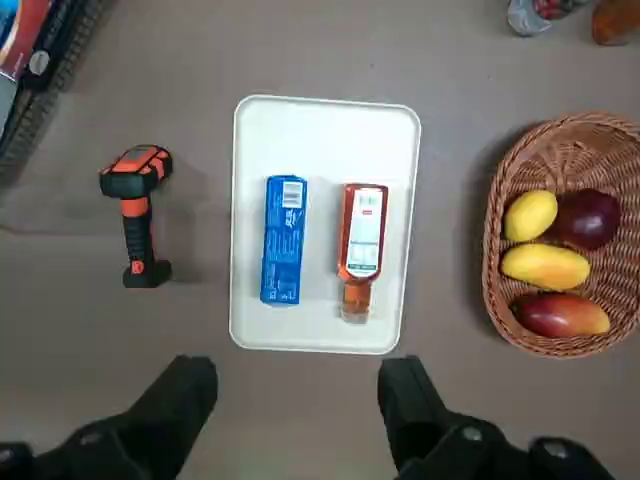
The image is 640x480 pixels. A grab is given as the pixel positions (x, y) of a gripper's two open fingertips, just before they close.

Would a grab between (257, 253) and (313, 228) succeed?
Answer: Yes

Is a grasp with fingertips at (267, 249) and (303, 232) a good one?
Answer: No

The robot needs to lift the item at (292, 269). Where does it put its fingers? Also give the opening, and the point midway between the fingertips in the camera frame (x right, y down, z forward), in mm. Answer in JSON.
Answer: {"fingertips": [[259, 236], [311, 240]], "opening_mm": 73, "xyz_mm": [-54, -8, 553]}

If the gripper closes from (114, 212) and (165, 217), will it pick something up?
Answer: Yes

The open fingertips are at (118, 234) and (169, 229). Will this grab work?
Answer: Yes

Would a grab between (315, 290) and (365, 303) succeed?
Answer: No

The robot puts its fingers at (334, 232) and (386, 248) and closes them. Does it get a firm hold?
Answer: Yes

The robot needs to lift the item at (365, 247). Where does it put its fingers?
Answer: [[331, 253], [386, 256]]

